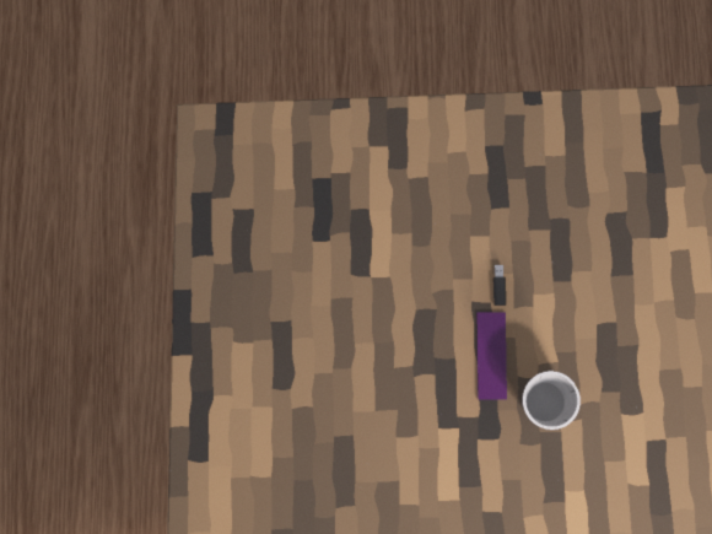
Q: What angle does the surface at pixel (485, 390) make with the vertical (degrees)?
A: 90
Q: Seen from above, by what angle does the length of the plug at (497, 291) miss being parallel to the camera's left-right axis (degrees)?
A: 89
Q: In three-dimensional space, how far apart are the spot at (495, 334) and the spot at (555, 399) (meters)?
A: 0.086
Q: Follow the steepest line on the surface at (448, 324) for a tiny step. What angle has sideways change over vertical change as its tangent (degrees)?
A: 90
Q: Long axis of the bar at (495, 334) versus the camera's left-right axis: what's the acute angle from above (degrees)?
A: 89
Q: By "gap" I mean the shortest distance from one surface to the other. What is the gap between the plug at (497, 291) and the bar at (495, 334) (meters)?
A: 0.007
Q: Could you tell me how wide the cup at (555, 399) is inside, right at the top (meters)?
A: 0.047
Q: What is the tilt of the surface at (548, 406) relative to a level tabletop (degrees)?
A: 0
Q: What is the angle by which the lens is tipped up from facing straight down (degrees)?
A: 11
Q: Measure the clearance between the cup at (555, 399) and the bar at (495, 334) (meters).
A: 0.016
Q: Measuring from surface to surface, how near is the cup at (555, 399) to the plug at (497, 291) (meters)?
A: 0.080
